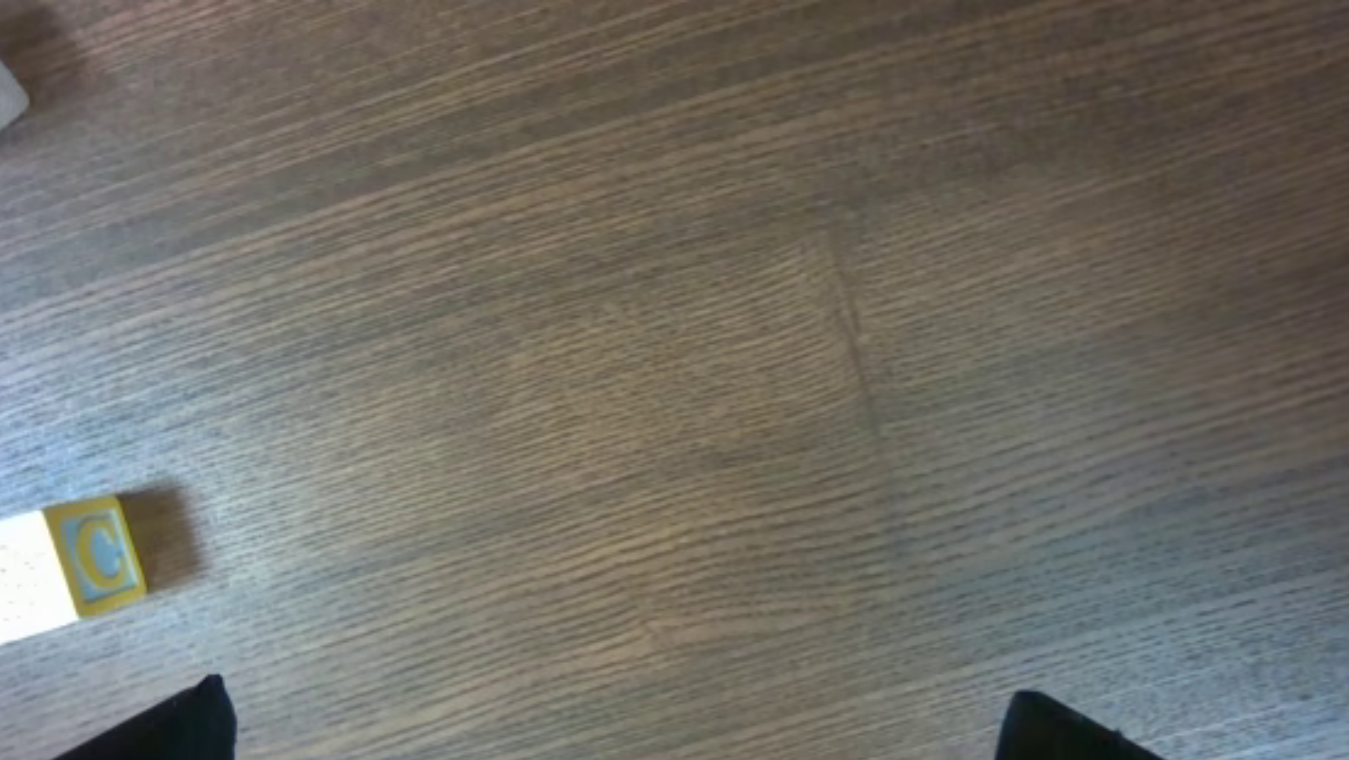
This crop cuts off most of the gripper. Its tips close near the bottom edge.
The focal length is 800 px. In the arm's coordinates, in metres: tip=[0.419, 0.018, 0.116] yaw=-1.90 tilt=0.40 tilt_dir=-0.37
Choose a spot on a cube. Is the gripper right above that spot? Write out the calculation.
Cube: at (40, 570)
Spot straight below the gripper: (608, 550)
Gap right in the picture ≈ -0.140 m
Gap up in the picture ≈ -0.001 m
Picture right, in the arm's axes = (cos(yaw), sin(yaw)) = (cos(-1.90), sin(-1.90)) = (-0.323, -0.946)
Picture up, in the arm's axes = (-sin(yaw), cos(yaw)) = (0.946, -0.323)
Move = gap right × picture right + gap up × picture up = -0.140 × (-0.323, -0.946) + (-0.001) × (0.946, -0.323) = (0.044, 0.133) m
Target = tip + move = (0.419, 0.018) + (0.044, 0.133) = (0.463, 0.151) m
Length of the move = √(0.044² + 0.133²) = 0.140 m
Lined up (within 0.02 m)? 0.140 ≥ 0.02, so no
